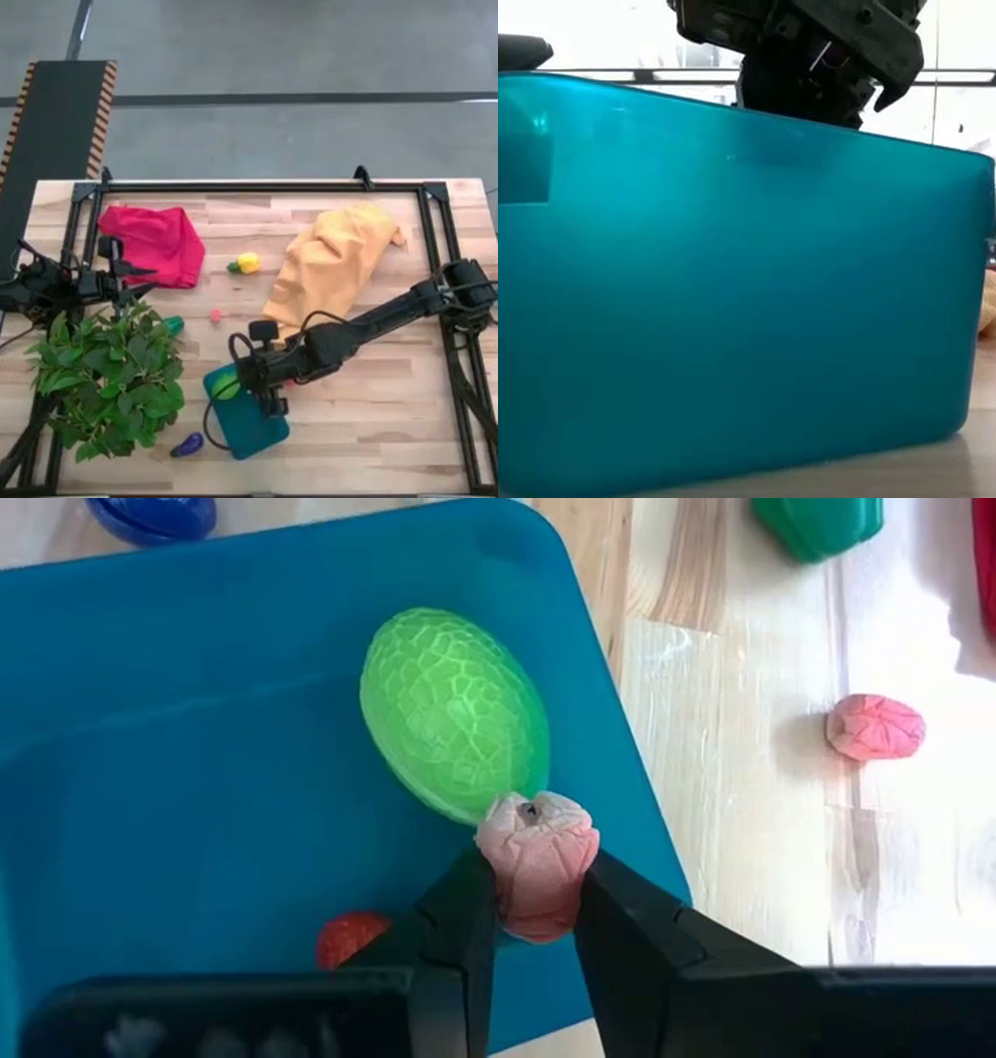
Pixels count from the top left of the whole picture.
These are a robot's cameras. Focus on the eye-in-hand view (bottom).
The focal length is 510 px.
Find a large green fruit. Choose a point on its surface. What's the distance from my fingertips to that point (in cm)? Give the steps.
Where the fingertips would meet: pixel (543, 863), depth ≈ 10.9 cm
Large green fruit: pixel (453, 708), depth ≈ 13.4 cm
Forward = object depth - fingertip depth = 13.4 - 10.9 = 2.5 cm
Right of the fingertips ≈ -2.1 cm
Down from the fingertips ≈ -3.7 cm
Total distance = sqrt(forward^2 + right^2 + down^2) = sqrt(2.5^2 + (-2.1)^2 + (-3.7)^2) = 4.9 cm
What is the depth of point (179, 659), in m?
0.150
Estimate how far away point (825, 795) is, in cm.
19.9
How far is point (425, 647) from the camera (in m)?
0.138
